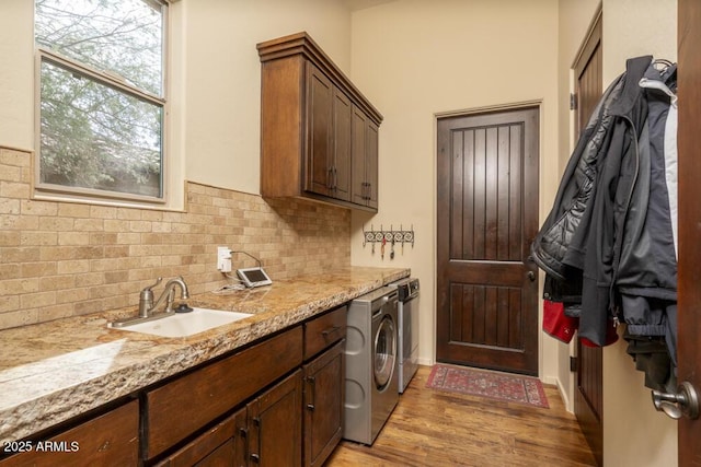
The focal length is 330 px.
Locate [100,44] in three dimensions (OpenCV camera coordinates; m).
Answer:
(-1.08, -0.82, 1.42)

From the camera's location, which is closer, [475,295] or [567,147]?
[567,147]

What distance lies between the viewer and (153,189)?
5.34 feet

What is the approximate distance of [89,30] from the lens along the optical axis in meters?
1.38

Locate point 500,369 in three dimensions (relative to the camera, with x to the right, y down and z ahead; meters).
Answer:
(1.37, 1.24, 3.00)

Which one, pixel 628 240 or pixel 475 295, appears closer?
pixel 628 240

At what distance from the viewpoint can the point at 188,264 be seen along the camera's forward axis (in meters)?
1.68

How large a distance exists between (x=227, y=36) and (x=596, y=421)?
303cm

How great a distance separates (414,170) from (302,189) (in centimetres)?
154

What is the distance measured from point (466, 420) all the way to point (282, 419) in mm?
1458

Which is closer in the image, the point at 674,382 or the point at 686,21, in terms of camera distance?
the point at 686,21

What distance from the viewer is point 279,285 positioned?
2.05 m

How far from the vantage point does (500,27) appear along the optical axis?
9.88 ft

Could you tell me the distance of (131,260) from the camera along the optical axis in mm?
1416

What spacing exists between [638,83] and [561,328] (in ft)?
3.61

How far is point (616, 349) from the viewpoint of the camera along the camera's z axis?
138 cm

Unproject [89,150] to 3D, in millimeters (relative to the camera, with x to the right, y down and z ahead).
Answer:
(-1086, -346, 1363)

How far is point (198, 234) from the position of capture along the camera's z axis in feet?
5.70

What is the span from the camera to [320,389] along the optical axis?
1.59 metres

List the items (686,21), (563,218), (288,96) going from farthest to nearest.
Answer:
(288,96)
(563,218)
(686,21)

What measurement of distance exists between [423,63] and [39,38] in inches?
116

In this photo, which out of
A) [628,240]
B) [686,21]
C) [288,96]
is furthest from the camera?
[288,96]

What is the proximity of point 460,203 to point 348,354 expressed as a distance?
1909 mm
